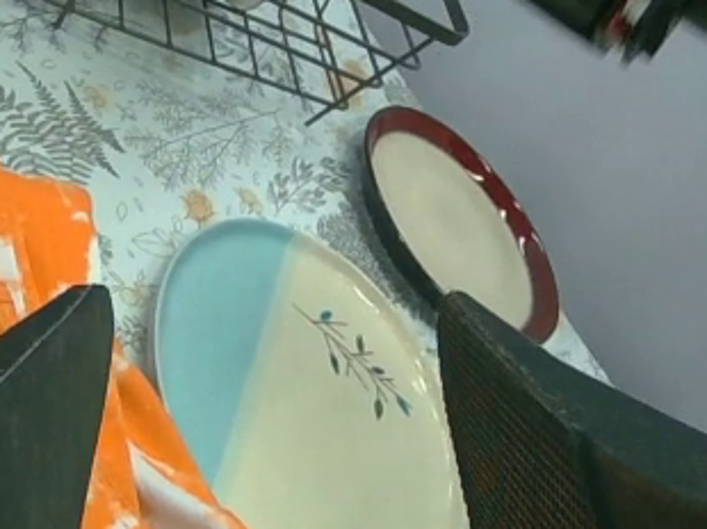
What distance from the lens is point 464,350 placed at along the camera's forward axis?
12.8 cm

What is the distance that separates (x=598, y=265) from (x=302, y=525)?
44.2 cm

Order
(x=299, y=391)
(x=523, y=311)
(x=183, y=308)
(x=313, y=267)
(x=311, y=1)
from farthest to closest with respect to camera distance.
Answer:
1. (x=311, y=1)
2. (x=523, y=311)
3. (x=313, y=267)
4. (x=299, y=391)
5. (x=183, y=308)

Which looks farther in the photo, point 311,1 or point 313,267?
point 311,1

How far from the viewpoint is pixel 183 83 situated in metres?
0.53

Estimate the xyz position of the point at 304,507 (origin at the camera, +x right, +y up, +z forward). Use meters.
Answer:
(-0.023, -0.110, 0.415)

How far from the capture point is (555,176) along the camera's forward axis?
0.77 metres

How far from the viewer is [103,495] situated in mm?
311

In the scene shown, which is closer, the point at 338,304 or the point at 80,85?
the point at 80,85

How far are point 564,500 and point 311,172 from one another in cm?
50.8

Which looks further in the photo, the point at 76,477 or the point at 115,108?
the point at 115,108

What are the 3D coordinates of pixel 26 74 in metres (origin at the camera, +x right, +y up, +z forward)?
(-0.166, 0.096, 0.435)

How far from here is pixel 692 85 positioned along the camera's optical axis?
2.310 feet

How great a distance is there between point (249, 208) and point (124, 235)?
0.336ft

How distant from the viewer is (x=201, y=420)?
0.40m

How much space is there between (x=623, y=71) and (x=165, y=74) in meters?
0.39

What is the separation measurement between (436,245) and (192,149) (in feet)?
0.69

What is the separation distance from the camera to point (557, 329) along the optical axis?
2.385 feet

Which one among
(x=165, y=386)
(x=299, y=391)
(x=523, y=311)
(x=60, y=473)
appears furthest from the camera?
(x=523, y=311)

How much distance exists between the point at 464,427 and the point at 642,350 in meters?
0.68

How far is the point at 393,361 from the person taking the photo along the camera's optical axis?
1.718 feet

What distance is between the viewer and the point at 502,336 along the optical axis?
12.1 centimetres

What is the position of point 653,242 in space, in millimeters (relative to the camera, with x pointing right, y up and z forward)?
(241, 19, 744)
